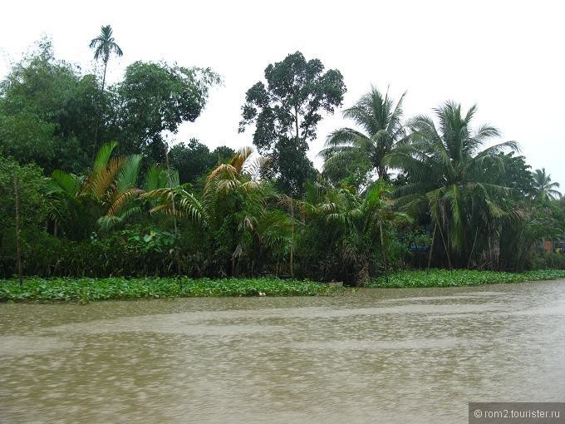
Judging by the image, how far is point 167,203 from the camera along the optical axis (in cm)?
1347

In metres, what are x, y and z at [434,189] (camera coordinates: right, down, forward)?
(6.01, -0.87, 21.70)

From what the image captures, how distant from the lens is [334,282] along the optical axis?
579 inches

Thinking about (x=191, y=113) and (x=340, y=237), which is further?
(x=191, y=113)

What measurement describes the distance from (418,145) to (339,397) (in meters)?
18.8

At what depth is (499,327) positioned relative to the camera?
7.16m

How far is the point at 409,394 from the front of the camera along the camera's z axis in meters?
3.94

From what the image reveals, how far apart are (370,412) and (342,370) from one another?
3.85ft

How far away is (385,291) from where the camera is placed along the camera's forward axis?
43.5 ft

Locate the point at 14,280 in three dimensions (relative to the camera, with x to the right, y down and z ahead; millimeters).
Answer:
(-5709, 1460, 11734)

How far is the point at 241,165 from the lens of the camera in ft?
45.9

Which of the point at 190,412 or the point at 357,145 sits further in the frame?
the point at 357,145

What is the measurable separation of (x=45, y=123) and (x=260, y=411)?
52.1 feet

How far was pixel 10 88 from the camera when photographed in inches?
733

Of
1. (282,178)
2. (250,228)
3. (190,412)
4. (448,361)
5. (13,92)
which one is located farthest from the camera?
(282,178)

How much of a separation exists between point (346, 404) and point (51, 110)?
17307mm

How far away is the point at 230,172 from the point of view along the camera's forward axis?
13422 mm

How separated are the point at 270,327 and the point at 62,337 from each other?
2.46 meters

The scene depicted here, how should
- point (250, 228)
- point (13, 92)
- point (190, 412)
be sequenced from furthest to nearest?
1. point (13, 92)
2. point (250, 228)
3. point (190, 412)

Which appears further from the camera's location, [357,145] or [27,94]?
[357,145]

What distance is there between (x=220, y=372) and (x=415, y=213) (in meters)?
17.5

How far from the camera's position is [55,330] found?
6.59 meters

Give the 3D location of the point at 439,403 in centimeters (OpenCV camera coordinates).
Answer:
(106, 129, 371)
